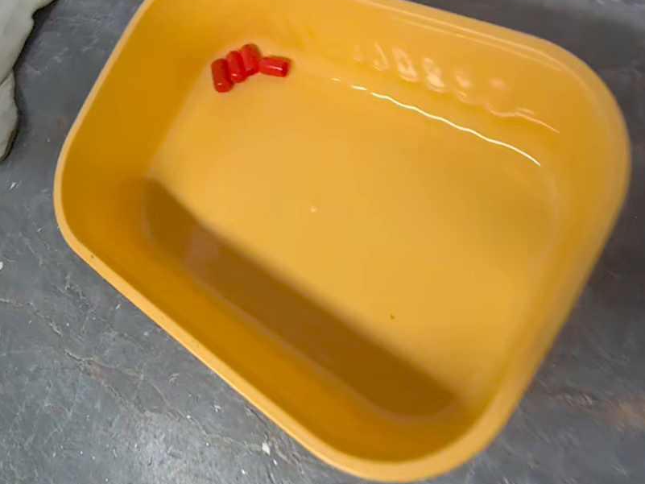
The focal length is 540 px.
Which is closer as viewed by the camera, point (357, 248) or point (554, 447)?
point (554, 447)

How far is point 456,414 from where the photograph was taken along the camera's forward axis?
9.72 inches

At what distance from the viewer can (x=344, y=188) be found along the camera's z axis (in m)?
0.290

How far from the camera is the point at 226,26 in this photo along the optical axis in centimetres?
31.3

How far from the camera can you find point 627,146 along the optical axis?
0.638 ft

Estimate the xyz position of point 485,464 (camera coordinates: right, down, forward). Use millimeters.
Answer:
(65, 87, 245)

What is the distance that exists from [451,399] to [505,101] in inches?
4.80

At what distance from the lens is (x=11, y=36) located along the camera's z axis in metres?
0.402

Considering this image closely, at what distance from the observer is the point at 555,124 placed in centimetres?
23.4

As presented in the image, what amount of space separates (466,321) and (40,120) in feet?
1.088

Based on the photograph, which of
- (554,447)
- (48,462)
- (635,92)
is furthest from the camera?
(48,462)

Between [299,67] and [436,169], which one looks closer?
[436,169]

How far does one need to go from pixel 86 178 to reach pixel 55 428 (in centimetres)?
14.8

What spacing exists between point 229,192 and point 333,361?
109mm

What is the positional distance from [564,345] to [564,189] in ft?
0.200

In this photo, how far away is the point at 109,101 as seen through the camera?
289 mm

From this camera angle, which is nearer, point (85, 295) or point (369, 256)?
point (369, 256)

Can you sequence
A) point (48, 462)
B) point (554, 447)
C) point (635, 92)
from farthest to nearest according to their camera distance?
point (48, 462)
point (635, 92)
point (554, 447)

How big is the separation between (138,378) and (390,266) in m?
0.157

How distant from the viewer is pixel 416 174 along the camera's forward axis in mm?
280

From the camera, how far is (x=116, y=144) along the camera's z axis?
30.4 centimetres

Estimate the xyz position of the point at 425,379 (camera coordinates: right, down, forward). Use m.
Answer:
(0.044, 0.057, 0.256)

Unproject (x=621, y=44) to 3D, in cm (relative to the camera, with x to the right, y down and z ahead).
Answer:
(13.2, -8.4, 26.9)
